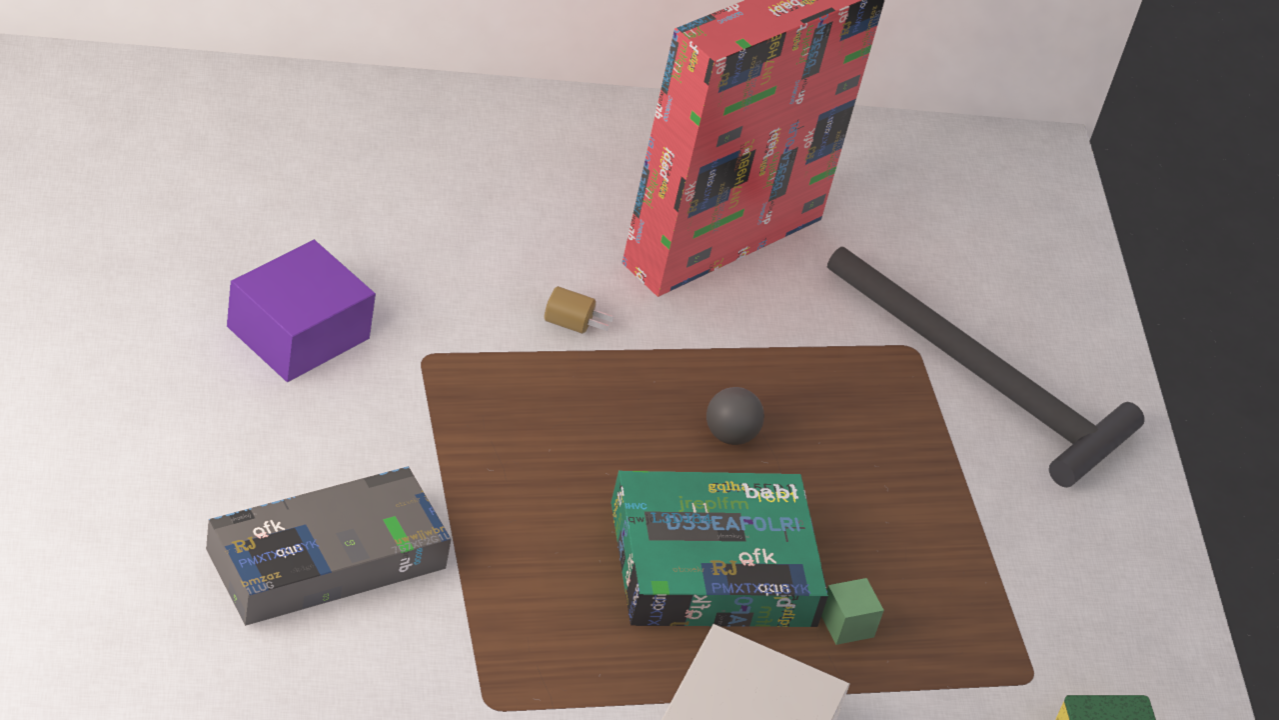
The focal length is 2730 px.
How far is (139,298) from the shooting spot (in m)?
2.33

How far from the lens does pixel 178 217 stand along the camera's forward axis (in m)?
2.41

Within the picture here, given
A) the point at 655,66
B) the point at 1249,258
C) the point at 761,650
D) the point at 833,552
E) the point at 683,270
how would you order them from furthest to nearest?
the point at 1249,258 > the point at 655,66 > the point at 683,270 > the point at 833,552 > the point at 761,650

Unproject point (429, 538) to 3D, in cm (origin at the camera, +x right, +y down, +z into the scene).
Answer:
(-16.5, 14.0, 214.6)

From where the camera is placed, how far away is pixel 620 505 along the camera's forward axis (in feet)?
7.28

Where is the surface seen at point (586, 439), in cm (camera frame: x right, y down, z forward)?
(-4.5, 6.7, 230.2)

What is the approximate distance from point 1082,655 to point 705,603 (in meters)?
0.32

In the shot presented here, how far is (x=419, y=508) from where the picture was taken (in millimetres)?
2166

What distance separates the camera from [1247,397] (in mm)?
3573

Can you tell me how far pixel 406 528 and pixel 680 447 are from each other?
28.0 cm

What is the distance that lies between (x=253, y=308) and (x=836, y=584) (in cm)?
53.7

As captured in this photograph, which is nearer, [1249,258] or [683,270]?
[683,270]

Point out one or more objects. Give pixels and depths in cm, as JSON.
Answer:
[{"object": "hammer", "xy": [997, 373], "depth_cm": 241.3}]

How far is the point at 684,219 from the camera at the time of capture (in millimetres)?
2383

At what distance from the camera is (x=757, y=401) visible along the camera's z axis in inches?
90.81

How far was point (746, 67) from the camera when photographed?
2.29 metres

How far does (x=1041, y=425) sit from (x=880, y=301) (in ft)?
0.61

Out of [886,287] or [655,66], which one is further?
[655,66]
